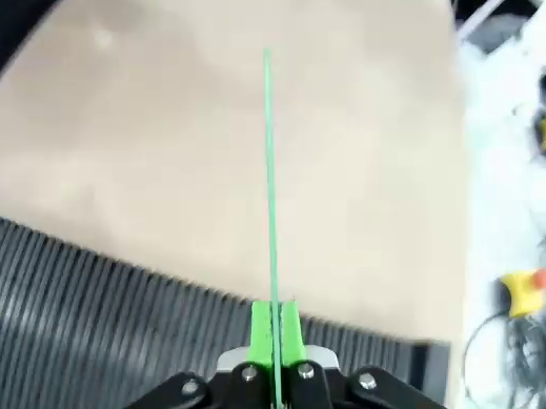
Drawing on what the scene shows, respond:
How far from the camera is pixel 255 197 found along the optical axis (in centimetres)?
37.4

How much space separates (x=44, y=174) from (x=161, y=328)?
182mm

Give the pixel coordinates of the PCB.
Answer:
(269, 174)

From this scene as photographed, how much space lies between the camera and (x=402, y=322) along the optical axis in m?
0.38

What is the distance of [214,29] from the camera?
1.426 feet

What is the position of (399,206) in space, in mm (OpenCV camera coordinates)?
(147, 2, 427)

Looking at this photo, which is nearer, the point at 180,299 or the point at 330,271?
the point at 180,299

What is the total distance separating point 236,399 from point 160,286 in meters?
0.21

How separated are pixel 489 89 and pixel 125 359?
88.8cm

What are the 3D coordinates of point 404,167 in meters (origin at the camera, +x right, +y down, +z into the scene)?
(0.162, -0.046, 0.451)

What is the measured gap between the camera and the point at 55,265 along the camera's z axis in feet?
0.89

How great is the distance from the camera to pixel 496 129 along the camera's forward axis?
0.80 m

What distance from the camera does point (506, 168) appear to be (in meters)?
0.77

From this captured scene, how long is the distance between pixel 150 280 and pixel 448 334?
12.88 inches

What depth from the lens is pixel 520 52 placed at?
68.2cm

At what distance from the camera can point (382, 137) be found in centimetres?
45.6

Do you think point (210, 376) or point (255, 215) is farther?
point (255, 215)

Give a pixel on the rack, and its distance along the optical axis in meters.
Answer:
(92, 317), 0.266 meters

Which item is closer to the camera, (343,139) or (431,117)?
(343,139)
